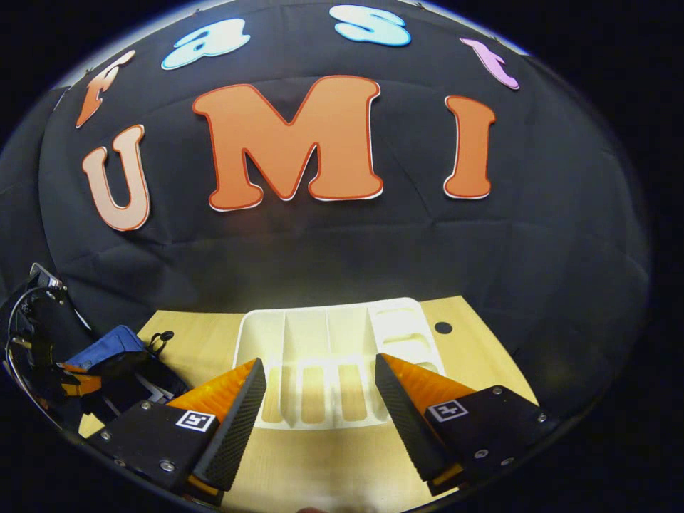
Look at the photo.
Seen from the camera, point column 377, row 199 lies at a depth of 439 mm.
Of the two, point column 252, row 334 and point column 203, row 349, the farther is point column 203, row 349.
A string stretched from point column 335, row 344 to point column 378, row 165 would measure 421 mm.
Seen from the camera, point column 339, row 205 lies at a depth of 437 mm.
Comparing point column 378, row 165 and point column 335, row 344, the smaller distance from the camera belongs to point column 378, row 165.
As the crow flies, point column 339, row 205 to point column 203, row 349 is 552 mm.
